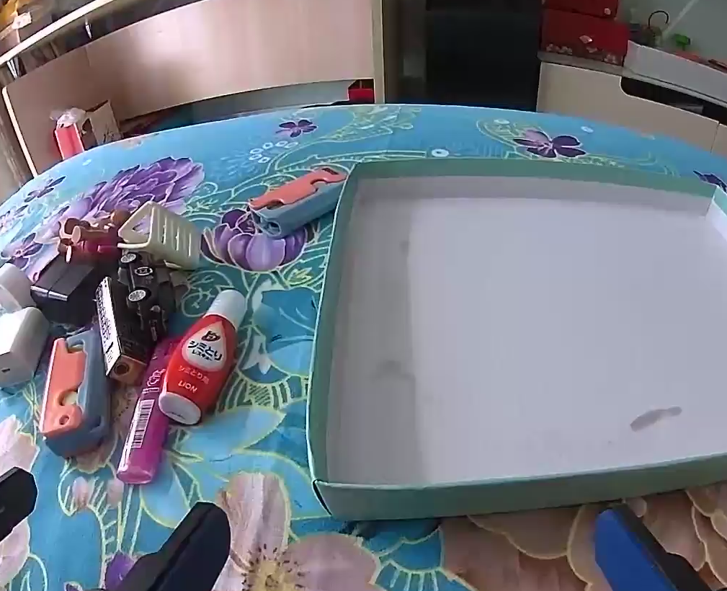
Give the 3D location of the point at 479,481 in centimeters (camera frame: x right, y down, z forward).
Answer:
(3.4, 5.5, 12.0)

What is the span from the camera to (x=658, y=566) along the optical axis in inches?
2.41

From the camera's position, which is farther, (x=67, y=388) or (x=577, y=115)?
(x=577, y=115)

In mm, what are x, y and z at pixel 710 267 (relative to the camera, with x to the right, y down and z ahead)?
(232, -32, 233)

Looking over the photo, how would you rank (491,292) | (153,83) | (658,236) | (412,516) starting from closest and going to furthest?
1. (412,516)
2. (491,292)
3. (658,236)
4. (153,83)

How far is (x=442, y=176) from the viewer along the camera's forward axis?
0.299 m

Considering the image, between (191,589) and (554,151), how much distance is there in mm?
408

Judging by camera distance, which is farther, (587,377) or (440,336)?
(440,336)

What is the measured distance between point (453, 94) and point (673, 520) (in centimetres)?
131.6

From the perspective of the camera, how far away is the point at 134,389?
0.678 feet

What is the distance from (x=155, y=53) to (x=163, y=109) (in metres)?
0.263

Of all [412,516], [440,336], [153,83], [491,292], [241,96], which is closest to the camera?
[412,516]

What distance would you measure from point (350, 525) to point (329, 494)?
0.027 metres

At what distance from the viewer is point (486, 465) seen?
0.504 feet

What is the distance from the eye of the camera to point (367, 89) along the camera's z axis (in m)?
1.441

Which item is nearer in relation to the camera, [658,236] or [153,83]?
[658,236]

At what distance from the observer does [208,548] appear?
0.290ft

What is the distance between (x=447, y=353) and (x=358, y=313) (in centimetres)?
5.2

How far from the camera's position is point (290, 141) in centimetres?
40.9

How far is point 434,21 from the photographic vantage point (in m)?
1.086

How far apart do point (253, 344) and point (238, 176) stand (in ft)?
0.681

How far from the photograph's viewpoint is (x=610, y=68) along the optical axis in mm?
1129

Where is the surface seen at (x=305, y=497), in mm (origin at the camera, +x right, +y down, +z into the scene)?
(-23, 75, 152)
